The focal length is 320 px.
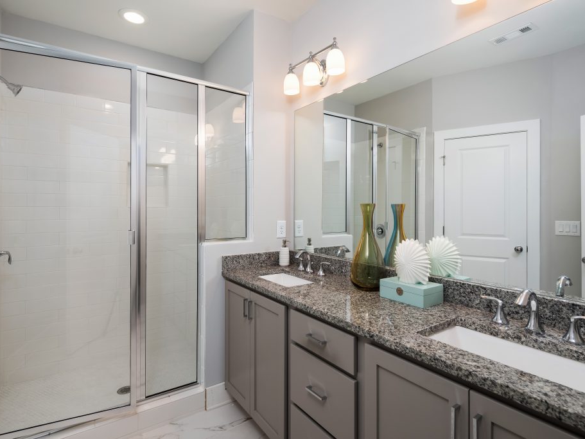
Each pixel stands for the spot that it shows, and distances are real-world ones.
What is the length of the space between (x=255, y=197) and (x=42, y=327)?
56.2 inches

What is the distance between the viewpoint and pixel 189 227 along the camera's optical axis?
78.6 inches

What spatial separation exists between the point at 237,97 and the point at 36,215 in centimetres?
137

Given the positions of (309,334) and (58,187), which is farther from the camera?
(58,187)

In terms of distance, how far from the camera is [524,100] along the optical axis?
45.5 inches

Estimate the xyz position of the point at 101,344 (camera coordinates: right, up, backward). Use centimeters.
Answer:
(-112, -73, -184)

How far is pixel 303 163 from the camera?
7.25 ft

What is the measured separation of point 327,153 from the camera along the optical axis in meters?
2.05

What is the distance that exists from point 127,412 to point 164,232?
1039 mm

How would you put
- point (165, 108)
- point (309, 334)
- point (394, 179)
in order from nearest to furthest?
point (309, 334) → point (394, 179) → point (165, 108)

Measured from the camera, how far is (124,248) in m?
1.84

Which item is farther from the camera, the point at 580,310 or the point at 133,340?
the point at 133,340

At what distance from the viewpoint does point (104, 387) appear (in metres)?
1.79

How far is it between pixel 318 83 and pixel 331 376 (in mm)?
1652

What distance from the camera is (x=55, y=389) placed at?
173cm

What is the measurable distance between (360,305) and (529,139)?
0.87 m

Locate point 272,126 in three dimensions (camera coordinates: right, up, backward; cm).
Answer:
(-14, 67, -225)

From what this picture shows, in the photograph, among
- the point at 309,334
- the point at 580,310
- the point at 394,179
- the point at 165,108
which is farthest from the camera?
the point at 165,108

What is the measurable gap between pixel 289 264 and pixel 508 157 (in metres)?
1.46

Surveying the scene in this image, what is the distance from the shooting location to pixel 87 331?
6.01 ft

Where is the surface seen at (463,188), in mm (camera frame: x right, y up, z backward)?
(717, 129, -1326)

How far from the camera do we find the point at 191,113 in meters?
2.01
